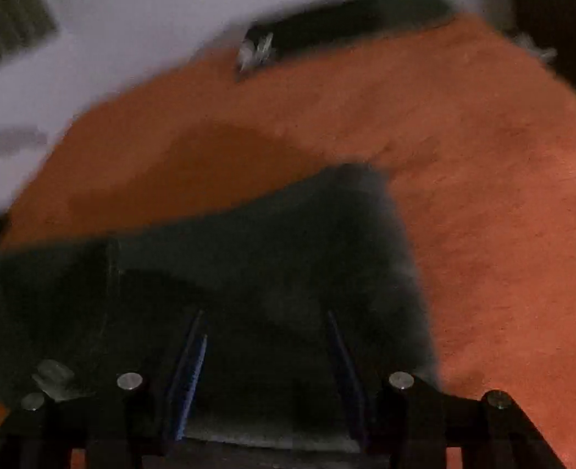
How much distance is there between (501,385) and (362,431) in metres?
0.17

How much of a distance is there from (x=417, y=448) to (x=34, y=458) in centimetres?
8.3

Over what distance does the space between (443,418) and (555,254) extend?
24.4 cm

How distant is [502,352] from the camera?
0.19 m

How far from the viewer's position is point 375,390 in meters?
0.08

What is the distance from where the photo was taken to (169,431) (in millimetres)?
66

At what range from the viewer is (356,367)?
8.9cm

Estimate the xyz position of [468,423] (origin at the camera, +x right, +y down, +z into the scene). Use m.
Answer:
(0.047, 0.048, 0.068)

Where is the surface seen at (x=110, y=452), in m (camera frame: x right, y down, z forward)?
(-0.036, 0.046, 0.052)

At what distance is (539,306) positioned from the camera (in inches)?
7.87

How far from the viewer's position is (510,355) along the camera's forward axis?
189 millimetres

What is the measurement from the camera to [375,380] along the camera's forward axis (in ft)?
0.28

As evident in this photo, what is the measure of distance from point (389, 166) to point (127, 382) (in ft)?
1.09

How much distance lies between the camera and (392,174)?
33.9 cm

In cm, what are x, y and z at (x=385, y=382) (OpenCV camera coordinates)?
(2.6, 3.9, 8.1)

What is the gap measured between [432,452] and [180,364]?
0.07 m

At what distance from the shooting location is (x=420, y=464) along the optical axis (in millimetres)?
52
